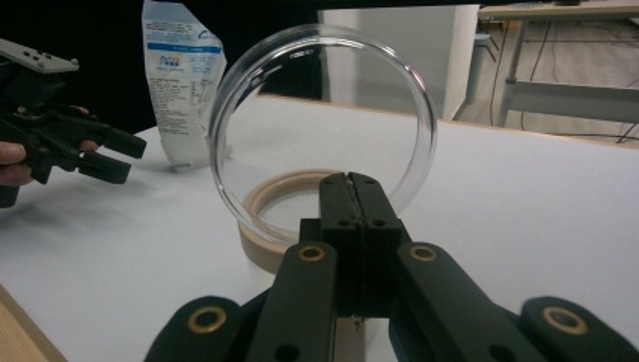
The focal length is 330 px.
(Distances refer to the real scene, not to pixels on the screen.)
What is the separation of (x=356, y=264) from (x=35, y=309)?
0.286 m

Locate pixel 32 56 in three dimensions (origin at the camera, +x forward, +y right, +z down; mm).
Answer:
(287, -253, -109)

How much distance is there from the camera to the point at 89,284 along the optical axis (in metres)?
0.264

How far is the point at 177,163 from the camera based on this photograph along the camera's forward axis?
413 millimetres

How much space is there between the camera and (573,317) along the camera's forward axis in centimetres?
5.3

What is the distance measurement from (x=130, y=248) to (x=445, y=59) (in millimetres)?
1719

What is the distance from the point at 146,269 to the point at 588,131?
8.180 feet

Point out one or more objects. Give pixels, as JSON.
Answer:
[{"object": "clear round lid", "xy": [324, 119]}]

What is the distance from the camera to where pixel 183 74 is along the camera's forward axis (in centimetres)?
37.6

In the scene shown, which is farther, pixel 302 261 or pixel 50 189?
pixel 50 189

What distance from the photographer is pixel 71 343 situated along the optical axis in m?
0.220

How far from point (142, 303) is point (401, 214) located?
23.2 centimetres

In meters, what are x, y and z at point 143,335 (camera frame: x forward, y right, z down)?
(0.221, -0.119, 0.106)

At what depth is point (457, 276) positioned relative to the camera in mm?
63

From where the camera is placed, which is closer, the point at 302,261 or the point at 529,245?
the point at 302,261

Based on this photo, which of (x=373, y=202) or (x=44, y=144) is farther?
(x=44, y=144)

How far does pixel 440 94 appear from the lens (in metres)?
1.739

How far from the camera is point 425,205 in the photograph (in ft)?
1.070
